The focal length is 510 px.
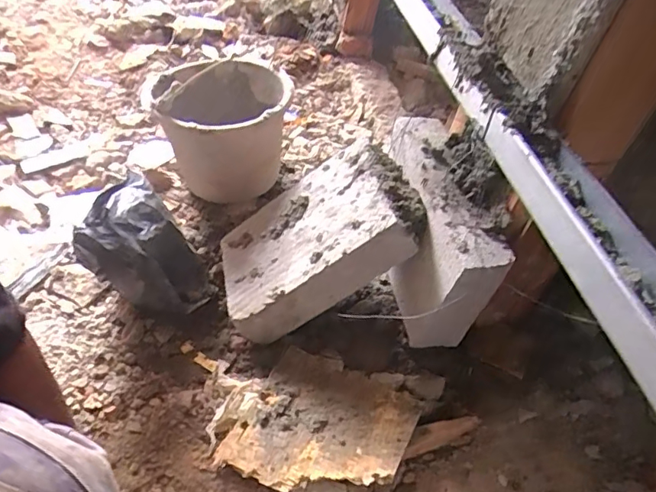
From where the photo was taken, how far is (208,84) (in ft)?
3.09

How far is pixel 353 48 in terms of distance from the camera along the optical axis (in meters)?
1.27

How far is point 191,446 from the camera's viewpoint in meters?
0.64

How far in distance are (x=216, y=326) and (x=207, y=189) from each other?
249 mm

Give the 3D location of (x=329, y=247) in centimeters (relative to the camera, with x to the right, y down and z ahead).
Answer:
(0.2, 0.2, 68.9)

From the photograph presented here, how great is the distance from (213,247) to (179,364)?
0.23 m

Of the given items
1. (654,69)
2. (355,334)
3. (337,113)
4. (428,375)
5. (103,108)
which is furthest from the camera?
(337,113)

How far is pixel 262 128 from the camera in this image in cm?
81.1

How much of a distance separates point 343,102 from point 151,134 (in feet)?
1.43

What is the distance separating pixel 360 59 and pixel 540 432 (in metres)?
0.88

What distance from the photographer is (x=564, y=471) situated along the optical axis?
0.67 meters

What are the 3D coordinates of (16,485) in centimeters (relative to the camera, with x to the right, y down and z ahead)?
(-14.9, 11.4, 24.1)

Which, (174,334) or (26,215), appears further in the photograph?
(26,215)

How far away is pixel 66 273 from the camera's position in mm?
772

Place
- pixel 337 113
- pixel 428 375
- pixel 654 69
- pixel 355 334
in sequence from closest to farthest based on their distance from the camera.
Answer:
pixel 654 69 → pixel 428 375 → pixel 355 334 → pixel 337 113

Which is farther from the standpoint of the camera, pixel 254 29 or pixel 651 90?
pixel 254 29

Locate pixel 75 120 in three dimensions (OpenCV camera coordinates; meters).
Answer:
(-0.511, -0.254, 1.025)

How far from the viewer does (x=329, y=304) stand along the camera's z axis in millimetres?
722

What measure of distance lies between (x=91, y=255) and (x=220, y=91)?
45.0 centimetres

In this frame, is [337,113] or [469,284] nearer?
[469,284]

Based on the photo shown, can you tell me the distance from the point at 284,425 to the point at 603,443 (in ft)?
1.43

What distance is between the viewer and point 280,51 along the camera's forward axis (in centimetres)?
123.9

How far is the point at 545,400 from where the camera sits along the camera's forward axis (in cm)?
72.1
